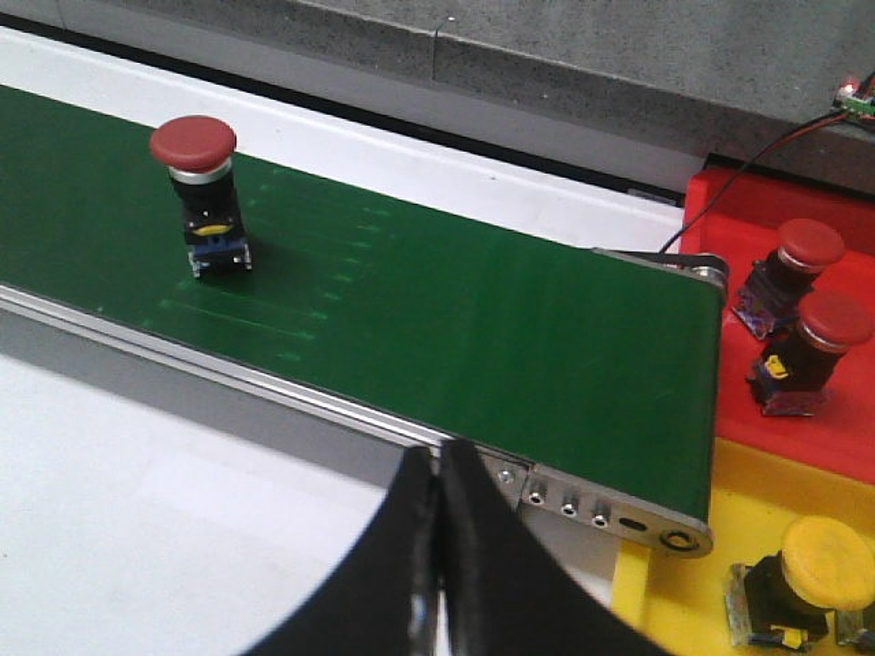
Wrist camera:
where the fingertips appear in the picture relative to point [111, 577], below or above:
above
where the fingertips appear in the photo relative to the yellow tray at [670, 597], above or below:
above
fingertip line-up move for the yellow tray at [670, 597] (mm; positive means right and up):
+111, -174
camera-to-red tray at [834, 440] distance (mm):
396
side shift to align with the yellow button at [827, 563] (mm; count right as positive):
+150
